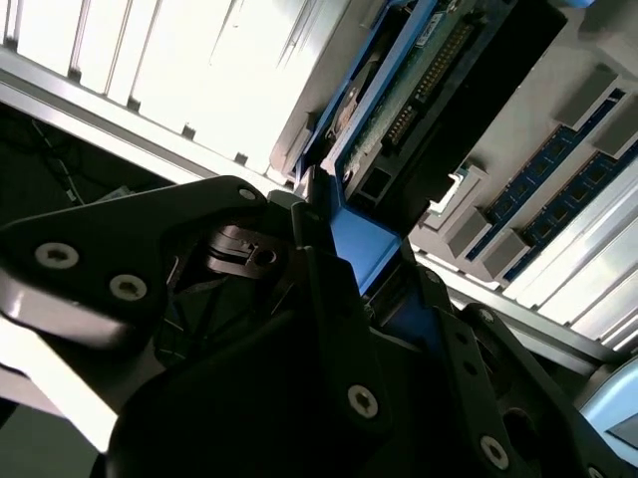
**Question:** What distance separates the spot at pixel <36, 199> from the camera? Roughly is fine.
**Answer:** Around 122 centimeters.

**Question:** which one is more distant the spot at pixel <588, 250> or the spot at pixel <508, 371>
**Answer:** I think the spot at pixel <588, 250>.

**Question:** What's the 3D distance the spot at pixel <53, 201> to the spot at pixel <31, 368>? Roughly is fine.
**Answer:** I'd say 140 centimeters.

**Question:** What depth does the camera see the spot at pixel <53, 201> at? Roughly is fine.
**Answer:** Close to 122 centimeters.

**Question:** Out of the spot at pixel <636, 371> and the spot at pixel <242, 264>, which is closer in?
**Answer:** The closer one is the spot at pixel <242, 264>.

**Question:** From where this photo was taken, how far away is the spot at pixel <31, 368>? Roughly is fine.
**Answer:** 7 centimeters.

